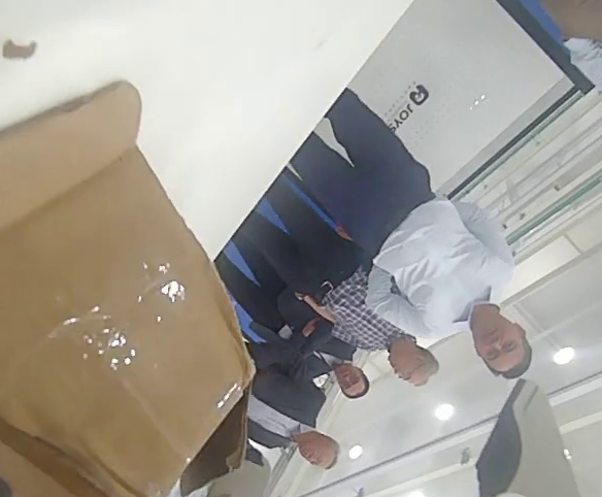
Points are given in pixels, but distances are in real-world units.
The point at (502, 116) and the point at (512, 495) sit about 284.1 cm from each other.
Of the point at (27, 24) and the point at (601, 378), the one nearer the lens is the point at (27, 24).
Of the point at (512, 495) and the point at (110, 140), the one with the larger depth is the point at (110, 140).
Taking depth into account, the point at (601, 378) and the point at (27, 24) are 454.3 cm apart.
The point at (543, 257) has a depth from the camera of 482.7 cm.
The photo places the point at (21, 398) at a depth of 9.8 cm.
